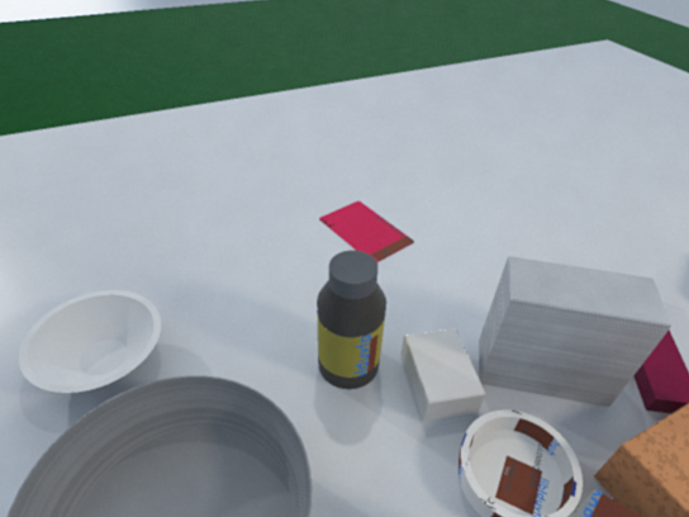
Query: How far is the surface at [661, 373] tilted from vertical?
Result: roughly 90 deg
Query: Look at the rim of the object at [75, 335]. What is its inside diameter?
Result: roughly 80 mm
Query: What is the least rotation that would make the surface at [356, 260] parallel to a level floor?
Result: roughly 0 deg
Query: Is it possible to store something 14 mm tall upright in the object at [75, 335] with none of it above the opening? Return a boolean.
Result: true
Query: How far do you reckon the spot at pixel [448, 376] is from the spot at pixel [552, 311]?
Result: roughly 81 mm
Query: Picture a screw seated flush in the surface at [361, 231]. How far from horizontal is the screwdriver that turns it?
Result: roughly 90 deg
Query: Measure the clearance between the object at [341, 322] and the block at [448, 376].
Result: roughly 18 mm
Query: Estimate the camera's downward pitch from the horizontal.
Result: roughly 42 deg
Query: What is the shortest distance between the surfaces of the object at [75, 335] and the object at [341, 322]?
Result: roughly 110 mm
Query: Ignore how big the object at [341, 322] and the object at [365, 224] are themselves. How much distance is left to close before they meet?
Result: roughly 91 mm
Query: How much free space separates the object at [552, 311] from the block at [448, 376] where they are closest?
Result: roughly 9 mm
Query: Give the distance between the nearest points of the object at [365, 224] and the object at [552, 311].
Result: roughly 117 mm
